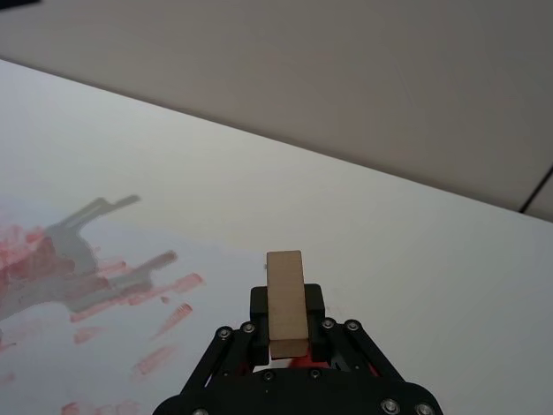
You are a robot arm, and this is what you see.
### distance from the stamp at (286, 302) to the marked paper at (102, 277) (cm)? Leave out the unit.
18.2

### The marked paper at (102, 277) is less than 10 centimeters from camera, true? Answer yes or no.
No

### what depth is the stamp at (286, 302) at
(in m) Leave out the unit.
0.154

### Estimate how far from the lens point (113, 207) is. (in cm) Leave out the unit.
31.7

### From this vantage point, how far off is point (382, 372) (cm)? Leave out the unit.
11.8

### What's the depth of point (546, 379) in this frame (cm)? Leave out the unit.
23.7

